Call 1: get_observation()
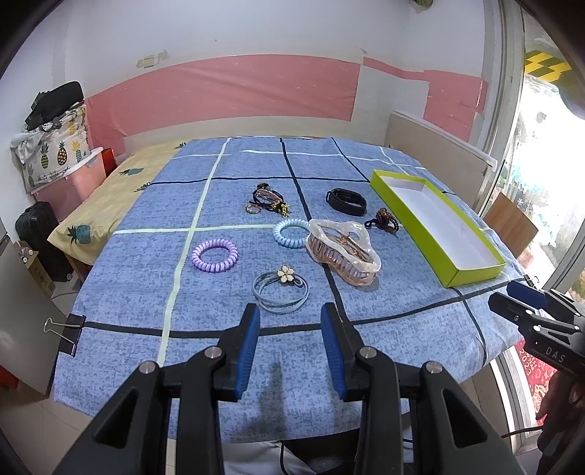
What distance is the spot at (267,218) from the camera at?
around 306 mm
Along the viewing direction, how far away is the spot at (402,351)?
around 165 mm
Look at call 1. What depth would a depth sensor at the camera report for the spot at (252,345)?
around 94 mm
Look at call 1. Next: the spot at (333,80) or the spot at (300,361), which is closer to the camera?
the spot at (300,361)
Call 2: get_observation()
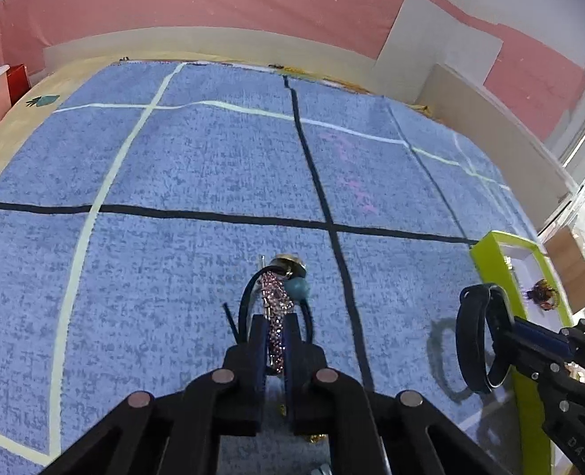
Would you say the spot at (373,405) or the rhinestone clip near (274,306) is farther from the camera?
the rhinestone clip near (274,306)
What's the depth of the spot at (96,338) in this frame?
around 101 mm
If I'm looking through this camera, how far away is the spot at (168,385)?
around 101 mm
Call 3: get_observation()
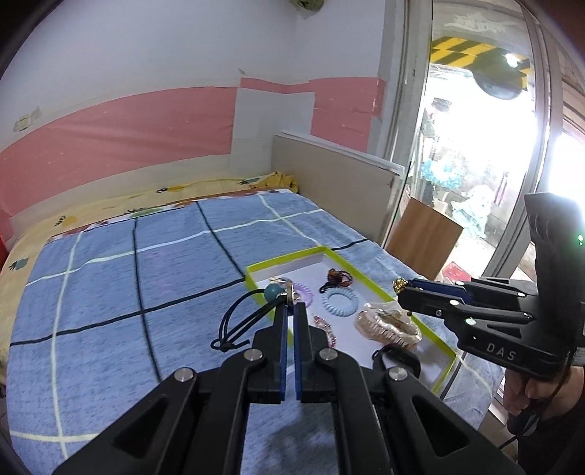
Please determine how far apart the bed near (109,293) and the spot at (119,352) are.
around 114 mm
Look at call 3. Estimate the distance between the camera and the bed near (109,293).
around 257 mm
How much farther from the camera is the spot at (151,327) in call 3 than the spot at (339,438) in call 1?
110 mm
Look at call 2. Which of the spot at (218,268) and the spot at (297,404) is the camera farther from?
the spot at (218,268)
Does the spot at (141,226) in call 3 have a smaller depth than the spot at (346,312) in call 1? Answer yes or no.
no
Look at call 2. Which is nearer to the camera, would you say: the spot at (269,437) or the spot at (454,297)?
the spot at (269,437)
